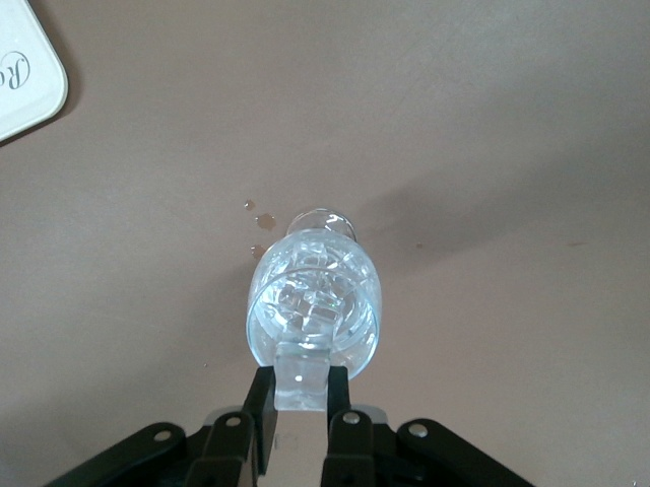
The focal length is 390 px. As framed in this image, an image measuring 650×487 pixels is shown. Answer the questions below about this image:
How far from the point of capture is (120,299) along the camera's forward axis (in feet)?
1.313

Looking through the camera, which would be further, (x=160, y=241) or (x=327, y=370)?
(x=160, y=241)

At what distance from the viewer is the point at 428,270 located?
1.271ft

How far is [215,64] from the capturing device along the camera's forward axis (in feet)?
1.142

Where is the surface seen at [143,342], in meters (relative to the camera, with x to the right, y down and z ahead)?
(-0.193, 0.102, 0.411)

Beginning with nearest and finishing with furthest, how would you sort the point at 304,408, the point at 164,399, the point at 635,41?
the point at 304,408 → the point at 635,41 → the point at 164,399

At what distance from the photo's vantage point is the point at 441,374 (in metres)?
0.413

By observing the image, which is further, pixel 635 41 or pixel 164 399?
pixel 164 399

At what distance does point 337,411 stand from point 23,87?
40.9 centimetres

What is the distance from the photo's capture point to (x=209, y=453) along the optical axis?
10.1 cm

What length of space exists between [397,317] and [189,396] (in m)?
0.240

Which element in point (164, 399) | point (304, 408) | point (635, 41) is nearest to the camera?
point (304, 408)

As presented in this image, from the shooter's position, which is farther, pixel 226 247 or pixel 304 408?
pixel 226 247

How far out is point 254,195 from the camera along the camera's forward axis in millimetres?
374

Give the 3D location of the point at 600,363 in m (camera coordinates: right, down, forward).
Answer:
(0.286, 0.124, 0.407)

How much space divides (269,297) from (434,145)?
0.823ft

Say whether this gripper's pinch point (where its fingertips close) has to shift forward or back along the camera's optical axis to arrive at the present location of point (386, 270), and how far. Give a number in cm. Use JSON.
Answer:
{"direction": "forward", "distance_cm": 22.4}

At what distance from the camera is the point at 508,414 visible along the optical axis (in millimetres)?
422

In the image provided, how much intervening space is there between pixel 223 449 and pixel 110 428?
425 mm

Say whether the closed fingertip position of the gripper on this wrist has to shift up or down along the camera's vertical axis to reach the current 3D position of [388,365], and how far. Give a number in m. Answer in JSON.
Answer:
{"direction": "down", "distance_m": 0.067}

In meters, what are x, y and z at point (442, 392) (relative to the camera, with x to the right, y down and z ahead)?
(0.123, 0.157, 0.418)

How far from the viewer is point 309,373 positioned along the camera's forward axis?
15.3 centimetres

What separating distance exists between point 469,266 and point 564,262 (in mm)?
93

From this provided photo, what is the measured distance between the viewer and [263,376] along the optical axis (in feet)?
0.485

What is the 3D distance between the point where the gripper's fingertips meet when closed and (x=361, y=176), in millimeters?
243

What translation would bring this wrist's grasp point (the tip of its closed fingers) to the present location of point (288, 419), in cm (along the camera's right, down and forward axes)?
(-3.1, 13.1, 26.4)

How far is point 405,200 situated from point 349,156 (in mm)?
67
